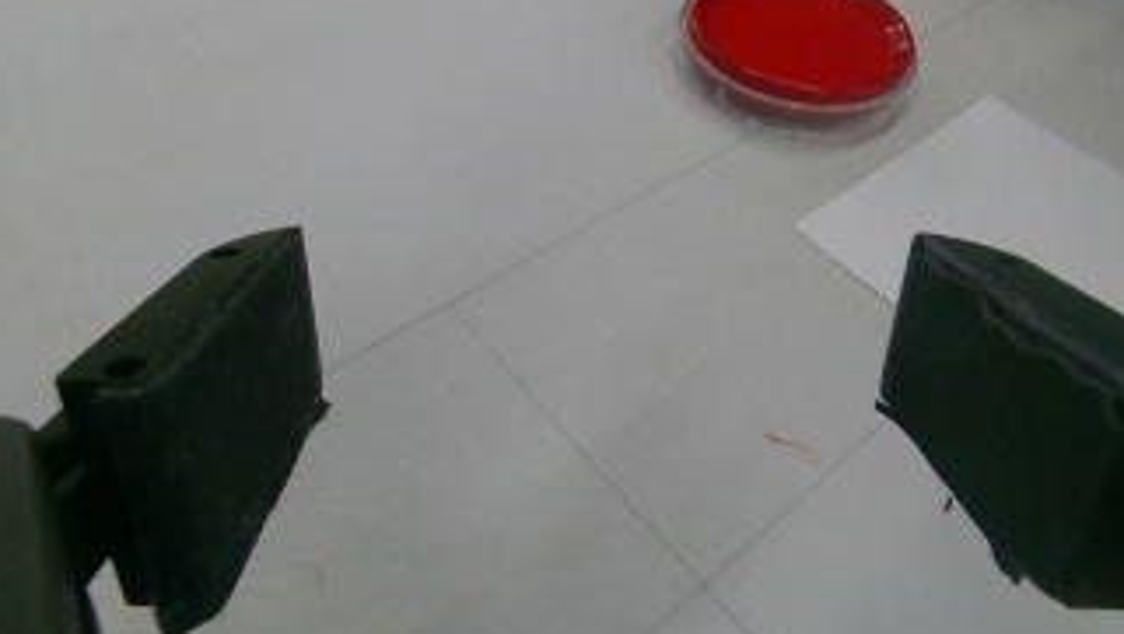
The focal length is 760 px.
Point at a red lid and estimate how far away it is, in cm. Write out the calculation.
Pixel: (796, 33)
Edges: (692, 8), (913, 63)
Span in pixels = sqrt((913 - 692)^2 + (63 - 8)^2) = 228 px
Real span: about 7.5 cm
Distance = focal length * real span / span in pixels = 760 * 7.5 / 228 = 25.0 cm
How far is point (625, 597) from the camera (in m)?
0.16
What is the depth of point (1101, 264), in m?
0.22
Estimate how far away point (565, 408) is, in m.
0.18
